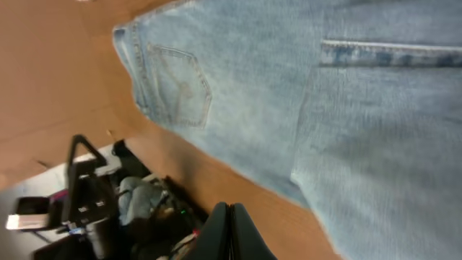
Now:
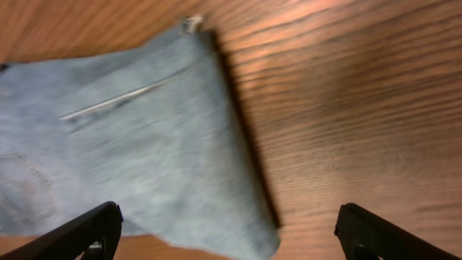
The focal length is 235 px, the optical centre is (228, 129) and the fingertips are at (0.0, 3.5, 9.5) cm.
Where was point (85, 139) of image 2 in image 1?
[346, 83]
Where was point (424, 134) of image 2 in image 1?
out of view
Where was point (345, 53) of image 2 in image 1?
out of view
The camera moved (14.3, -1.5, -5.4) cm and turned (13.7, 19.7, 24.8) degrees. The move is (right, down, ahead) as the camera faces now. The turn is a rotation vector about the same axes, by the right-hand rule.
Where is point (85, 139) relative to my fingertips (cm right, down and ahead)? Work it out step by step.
In image 1: (346, 83)
Lens distortion: small
Without the rotation = (346, 83) rotated by (-13.7, -19.7, -24.8) degrees = (242, 117)
Disparity in x = 242 - 85 = 157 px
Pixels from centre = 242 - 228 = 14 px
Depth = (focal length * move right - pixels from centre * move ahead) / disparity = (235 * 14.3 - 14 * (-5.4)) / 157 = (3360.5 - (-75.6)) / 157 = 3436.1 / 157 = 21.9 cm
Right of the camera ≈ -13.5 cm
Down from the camera ≈ 0.9 cm
Offset = (right, down, depth) - fingertips = (-13.5, 0.9, 21.9) - (0.0, 3.5, 9.5) = (-13.5, -2.6, 12.4) cm
Between the fingers? no
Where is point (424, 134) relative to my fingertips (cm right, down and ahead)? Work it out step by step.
In image 1: out of view, so can't triangulate
Depth by eye ≈ 15.1 cm
Right of the camera ≈ 12.8 cm
Down from the camera ≈ 0.4 cm
Offset = (right, down, depth) - fingertips = (12.8, 0.4, 15.1) - (0.0, 3.5, 9.5) = (12.8, -3.1, 5.6) cm
Between the fingers? no
